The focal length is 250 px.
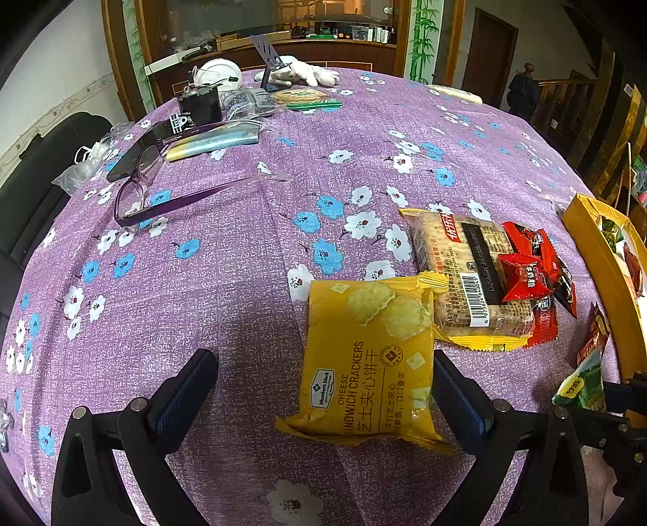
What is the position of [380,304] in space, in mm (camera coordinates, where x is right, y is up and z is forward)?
(26, -11, 102)

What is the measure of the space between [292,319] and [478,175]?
23.9cm

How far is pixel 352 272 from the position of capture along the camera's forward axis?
0.455 feet

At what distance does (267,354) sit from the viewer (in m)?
0.11

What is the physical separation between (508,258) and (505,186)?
15.0 cm

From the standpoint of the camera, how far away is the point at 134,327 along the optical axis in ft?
0.39

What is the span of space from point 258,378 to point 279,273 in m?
0.06

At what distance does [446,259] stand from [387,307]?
0.173 feet

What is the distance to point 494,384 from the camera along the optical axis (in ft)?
0.33

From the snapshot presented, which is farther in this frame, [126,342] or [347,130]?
[347,130]

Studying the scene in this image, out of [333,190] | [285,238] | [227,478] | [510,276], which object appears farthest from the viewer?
[333,190]

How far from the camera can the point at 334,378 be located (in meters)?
0.09

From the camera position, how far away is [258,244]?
151 mm

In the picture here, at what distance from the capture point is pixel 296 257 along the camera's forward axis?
5.67 inches

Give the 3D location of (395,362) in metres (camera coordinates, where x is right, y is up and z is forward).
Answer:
(0.029, -0.032, 0.089)

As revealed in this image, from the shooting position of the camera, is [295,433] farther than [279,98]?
No

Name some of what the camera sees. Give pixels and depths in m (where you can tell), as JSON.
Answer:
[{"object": "glasses", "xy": [191, 199]}, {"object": "yellow cracker packet", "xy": [364, 364], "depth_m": 0.091}]

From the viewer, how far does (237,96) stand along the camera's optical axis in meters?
0.24
